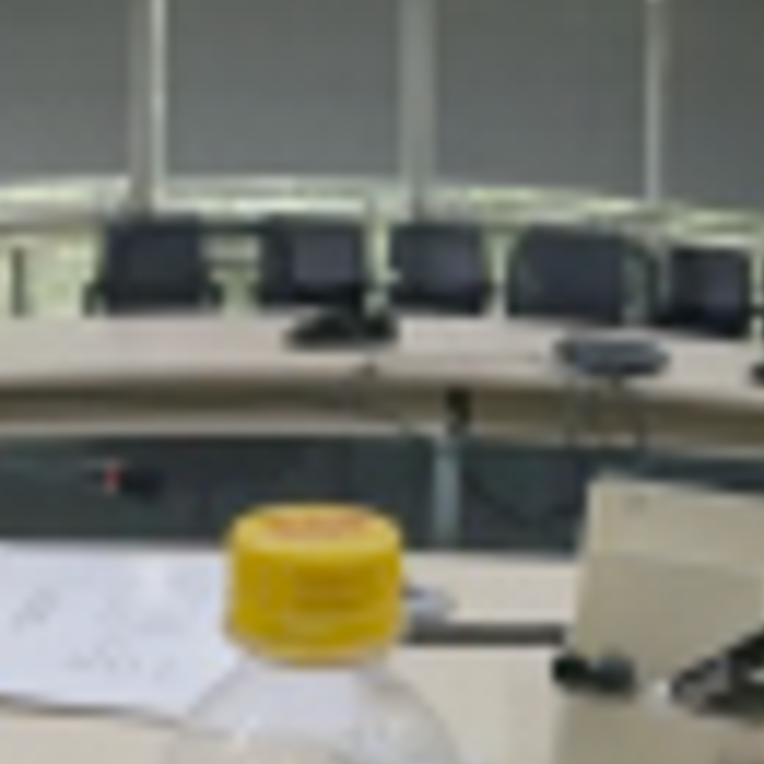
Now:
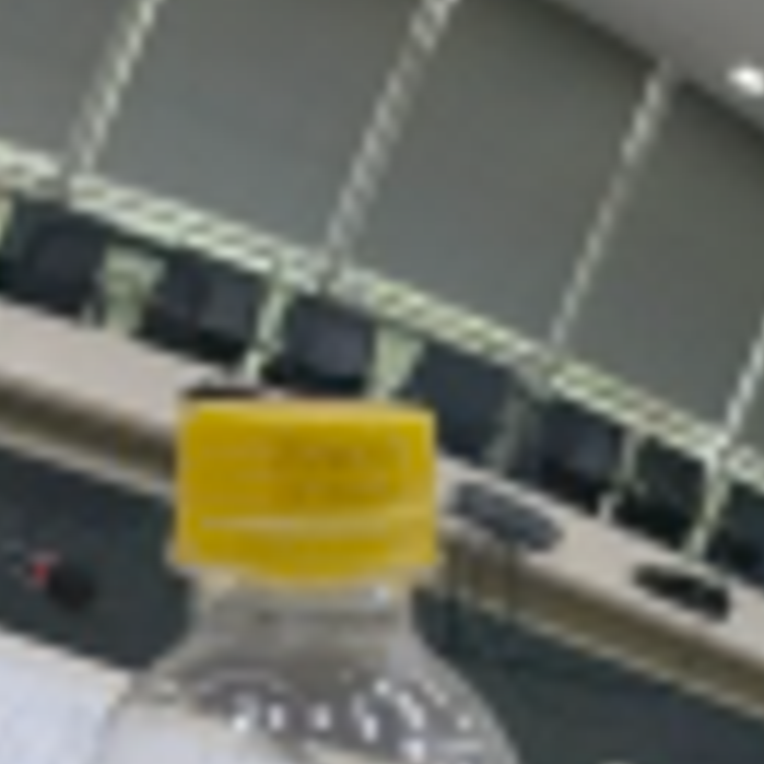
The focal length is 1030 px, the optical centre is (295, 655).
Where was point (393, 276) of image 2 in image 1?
[482, 182]
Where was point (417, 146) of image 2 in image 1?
[455, 53]
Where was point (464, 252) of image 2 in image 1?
[537, 136]
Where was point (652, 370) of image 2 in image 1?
[751, 192]
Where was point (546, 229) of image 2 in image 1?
[605, 90]
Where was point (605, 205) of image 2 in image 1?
[651, 50]
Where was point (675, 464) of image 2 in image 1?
out of view
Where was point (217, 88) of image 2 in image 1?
[248, 63]
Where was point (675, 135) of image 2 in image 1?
out of view
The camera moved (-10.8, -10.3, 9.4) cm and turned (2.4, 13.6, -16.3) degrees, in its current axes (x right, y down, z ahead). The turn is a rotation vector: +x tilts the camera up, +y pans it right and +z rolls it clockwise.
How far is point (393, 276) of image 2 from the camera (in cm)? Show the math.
In image 1: (482, 182)
Lens distortion: too large to triangulate
Depth by eye: about 513.6 cm
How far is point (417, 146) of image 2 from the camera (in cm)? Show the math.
In image 1: (455, 53)
Lens distortion: too large to triangulate
Depth by eye: about 484.7 cm
